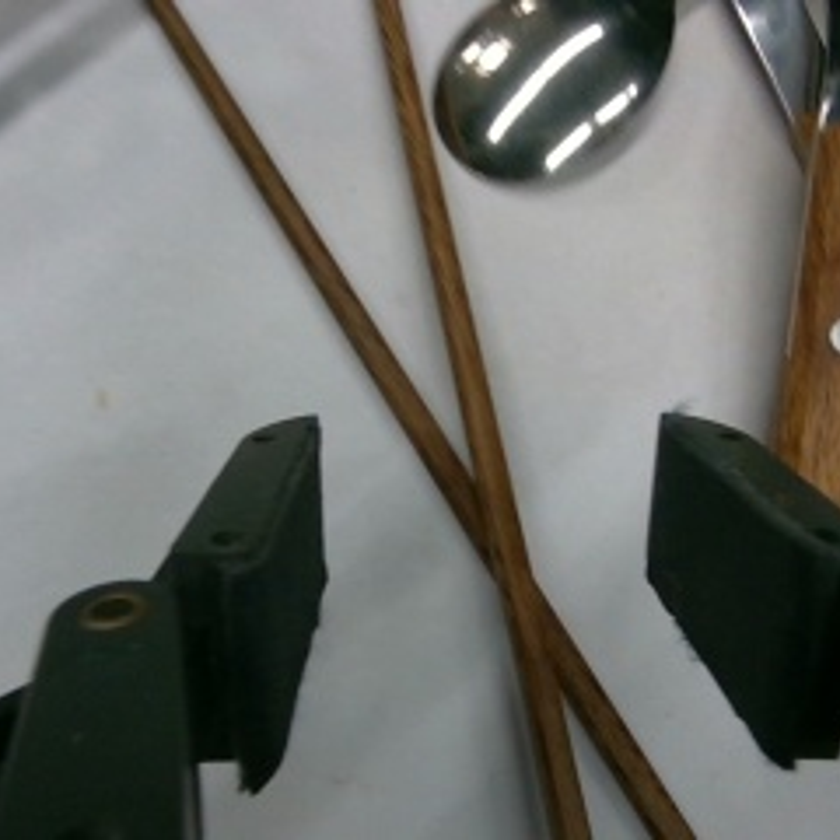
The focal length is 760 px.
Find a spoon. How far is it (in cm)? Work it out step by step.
Pixel: (554, 64)
Endpoints: (439, 91), (649, 91)
Apparent size = 649 - 439 = 210 px
True size: about 4.2 cm
Depth = focal length * true size / apparent size = 760 * 4.2 / 210 = 15.2 cm
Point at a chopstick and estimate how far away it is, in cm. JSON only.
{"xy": [603, 726], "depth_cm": 13.7}
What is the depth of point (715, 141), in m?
0.15
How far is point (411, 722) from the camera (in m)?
0.14
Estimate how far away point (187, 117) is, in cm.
14.7
